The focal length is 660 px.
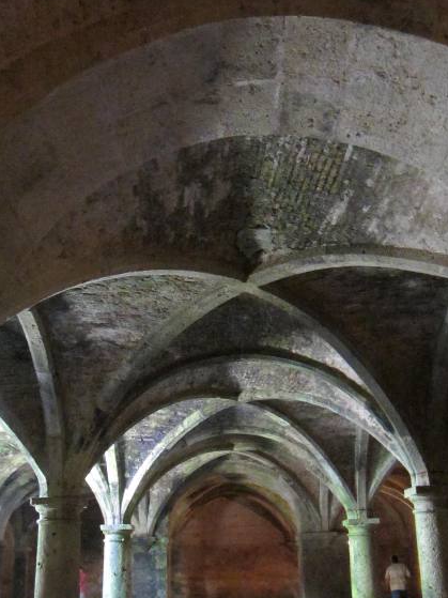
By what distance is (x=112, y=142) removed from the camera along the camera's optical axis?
3713mm

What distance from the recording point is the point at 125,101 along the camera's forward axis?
3.49 meters

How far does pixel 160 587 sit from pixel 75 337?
1183 cm

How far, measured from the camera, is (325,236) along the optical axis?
5998 mm

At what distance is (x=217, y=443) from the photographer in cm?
1629

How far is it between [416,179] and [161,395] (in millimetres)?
6589

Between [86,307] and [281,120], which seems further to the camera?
[86,307]

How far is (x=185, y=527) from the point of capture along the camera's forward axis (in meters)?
25.4

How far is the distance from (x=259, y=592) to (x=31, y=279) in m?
23.8

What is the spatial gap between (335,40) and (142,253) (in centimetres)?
256

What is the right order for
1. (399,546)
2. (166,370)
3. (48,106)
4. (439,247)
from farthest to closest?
(399,546) > (166,370) > (439,247) > (48,106)

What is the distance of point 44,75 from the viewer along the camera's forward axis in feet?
9.77

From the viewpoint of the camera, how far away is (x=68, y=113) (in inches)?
128

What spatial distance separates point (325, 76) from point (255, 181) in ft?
5.68

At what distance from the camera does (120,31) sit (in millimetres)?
3111

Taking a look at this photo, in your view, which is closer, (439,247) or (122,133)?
(122,133)

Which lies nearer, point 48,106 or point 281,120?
point 48,106

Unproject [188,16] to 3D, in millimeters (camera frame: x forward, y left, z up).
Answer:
(3195, 168, 1316)

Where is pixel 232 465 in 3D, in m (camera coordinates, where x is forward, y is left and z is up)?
(19.86, -0.26, -5.10)

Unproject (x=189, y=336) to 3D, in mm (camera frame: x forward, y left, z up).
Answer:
(9069, 473, -520)

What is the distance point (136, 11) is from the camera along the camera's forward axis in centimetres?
313

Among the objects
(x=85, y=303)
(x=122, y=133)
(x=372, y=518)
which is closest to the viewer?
(x=122, y=133)

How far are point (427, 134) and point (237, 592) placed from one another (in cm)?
2408
